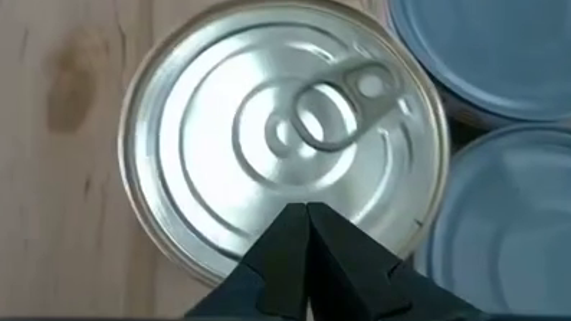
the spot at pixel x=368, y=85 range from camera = 121 mm
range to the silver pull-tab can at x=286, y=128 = 118 mm
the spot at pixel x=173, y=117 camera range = 116 mm
